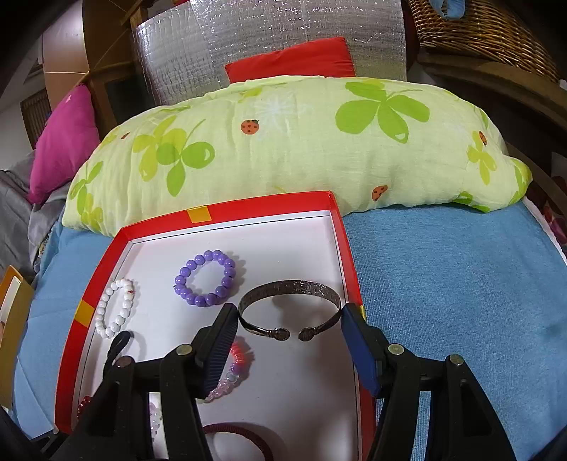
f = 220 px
Can you tell me which is farther away, the spot at [219, 343] or the spot at [395, 204]?
the spot at [395, 204]
how far away is the spot at [402, 353] from the camera in this shot
Somewhere near 7.2 cm.
Check whether the distance from the camera to the spot at [232, 145] exceeds 10 cm. True or false?
true
Determine whether the spot at [441, 116] is positioned farther from the camera than the spot at [251, 394]. True or false?
true
